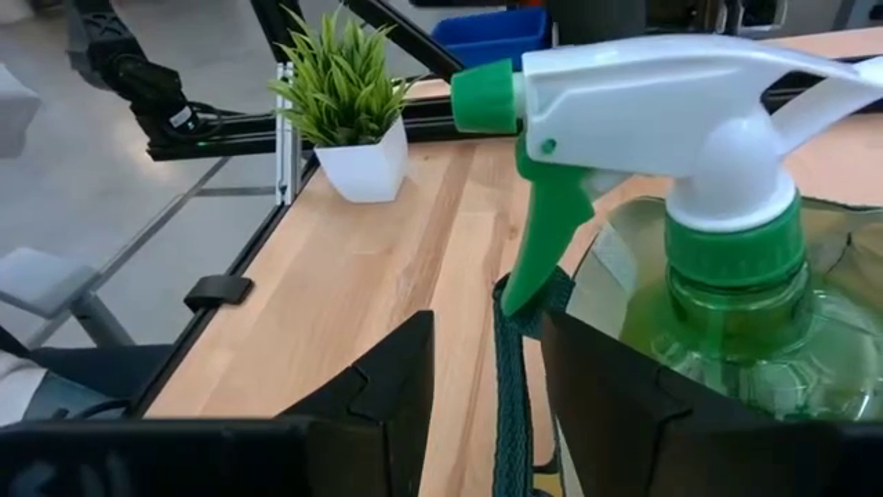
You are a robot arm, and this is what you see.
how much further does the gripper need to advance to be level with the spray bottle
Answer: 0.007m.
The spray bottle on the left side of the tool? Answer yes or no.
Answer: No.
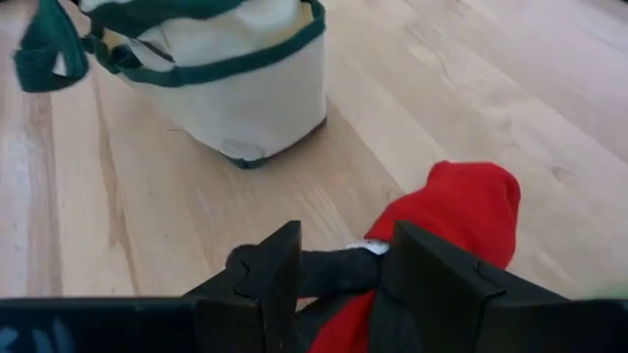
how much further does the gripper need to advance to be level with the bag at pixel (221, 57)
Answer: 0.058m.
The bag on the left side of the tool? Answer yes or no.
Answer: Yes.
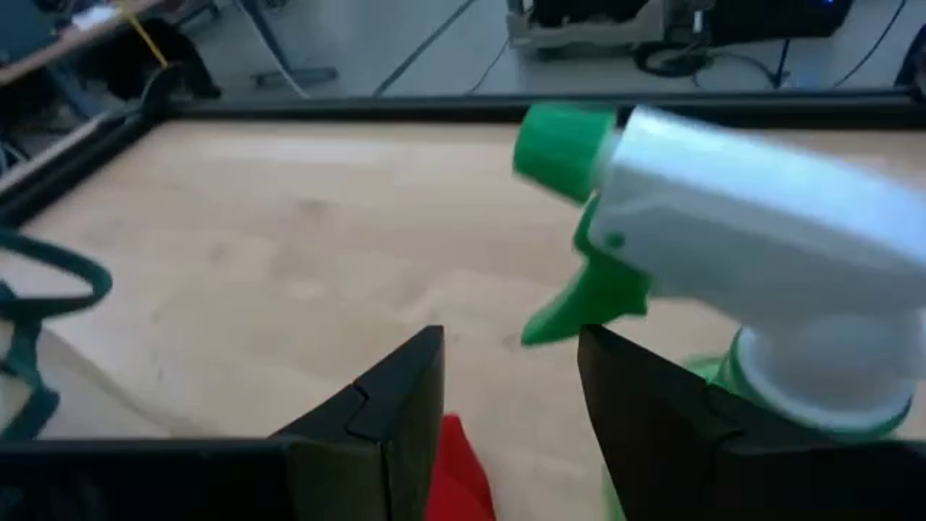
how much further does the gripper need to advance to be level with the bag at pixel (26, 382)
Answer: 0.041m.
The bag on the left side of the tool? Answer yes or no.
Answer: Yes.
